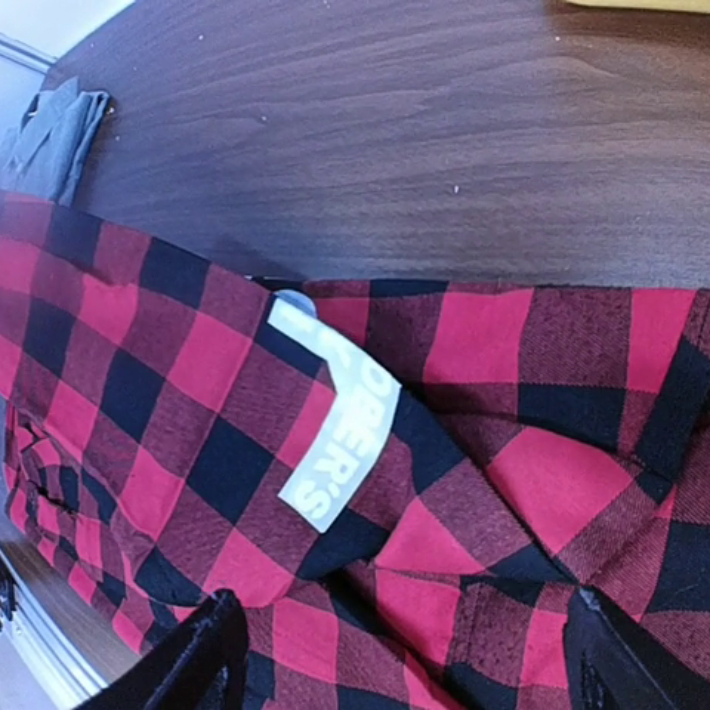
- Horizontal direction for moving the flannel located at (589, 435) to the label located at (342, 454)? (left/right)
- left
- Would the gripper fingertips undershoot the flannel located at (589, 435) given a forward move of 10 centimetres? True or false?
- false
